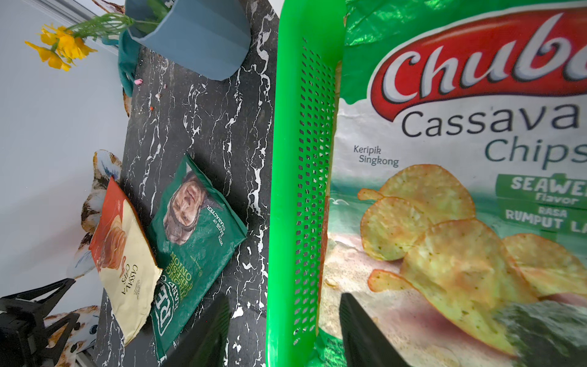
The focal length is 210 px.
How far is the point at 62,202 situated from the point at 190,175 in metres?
0.375

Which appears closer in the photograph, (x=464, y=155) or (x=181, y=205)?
(x=464, y=155)

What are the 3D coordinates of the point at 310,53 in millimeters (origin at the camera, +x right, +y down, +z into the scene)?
(25, -118, 197)

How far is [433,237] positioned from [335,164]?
0.259ft

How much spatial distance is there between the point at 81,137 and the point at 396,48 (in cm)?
65.7

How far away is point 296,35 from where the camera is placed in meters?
0.186

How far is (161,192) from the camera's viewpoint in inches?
16.11

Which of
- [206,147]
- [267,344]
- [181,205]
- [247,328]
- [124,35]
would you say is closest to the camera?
[267,344]

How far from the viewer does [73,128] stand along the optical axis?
47.4 cm

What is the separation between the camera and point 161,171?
41.5 cm

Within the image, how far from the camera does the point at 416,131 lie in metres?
0.141

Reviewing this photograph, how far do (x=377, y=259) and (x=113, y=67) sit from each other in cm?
72.7

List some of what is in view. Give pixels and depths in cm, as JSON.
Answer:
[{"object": "green-white bag", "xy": [460, 196], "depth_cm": 12.6}]

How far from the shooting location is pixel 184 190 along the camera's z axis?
13.19 inches

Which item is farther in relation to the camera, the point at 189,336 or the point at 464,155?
the point at 464,155

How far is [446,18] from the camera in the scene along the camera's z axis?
136 millimetres

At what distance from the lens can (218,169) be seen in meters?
0.340

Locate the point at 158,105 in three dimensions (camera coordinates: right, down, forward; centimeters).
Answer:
(-27.3, -16.1, 44.3)
